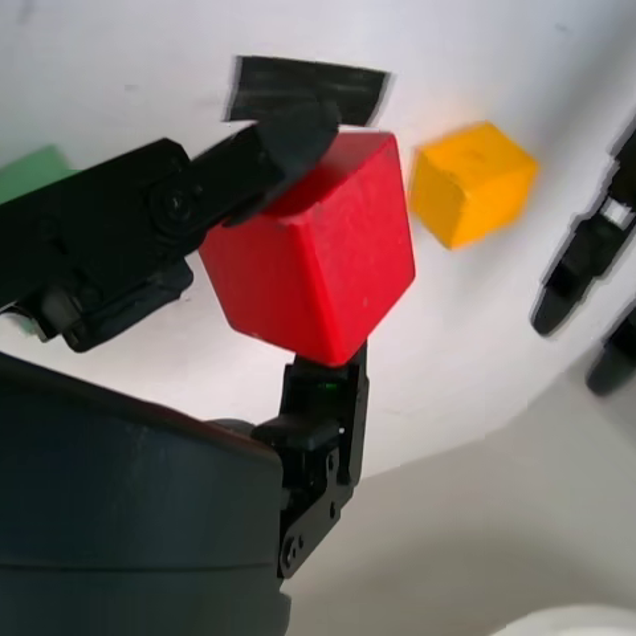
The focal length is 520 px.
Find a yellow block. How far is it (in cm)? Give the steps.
Pixel: (473, 175)
Endpoints: (449, 135), (496, 229)
Size in pixels = √((496 − 449)² + (229 − 135)²) = 105 px
True size ≈ 6.1 cm
Depth = focal length × true size / size in pixels = 520 × 6.1 / 105 = 30.2 cm
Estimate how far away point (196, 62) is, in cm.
21.1
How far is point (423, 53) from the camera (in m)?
0.25
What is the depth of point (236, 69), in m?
0.22
